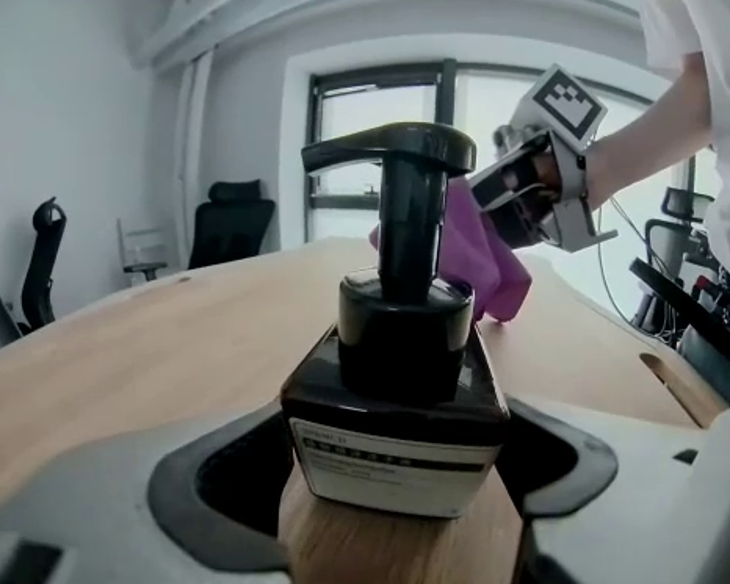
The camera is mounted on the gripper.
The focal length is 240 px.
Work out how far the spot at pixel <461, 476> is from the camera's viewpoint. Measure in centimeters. 6.9cm.
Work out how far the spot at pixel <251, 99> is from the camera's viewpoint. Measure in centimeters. 118.5cm.
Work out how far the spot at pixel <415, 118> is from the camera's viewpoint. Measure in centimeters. 120.9cm.
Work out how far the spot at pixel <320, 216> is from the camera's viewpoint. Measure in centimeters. 160.8cm.
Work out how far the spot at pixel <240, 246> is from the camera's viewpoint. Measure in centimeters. 125.0cm.
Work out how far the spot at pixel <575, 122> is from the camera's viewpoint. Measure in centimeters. 12.1cm.
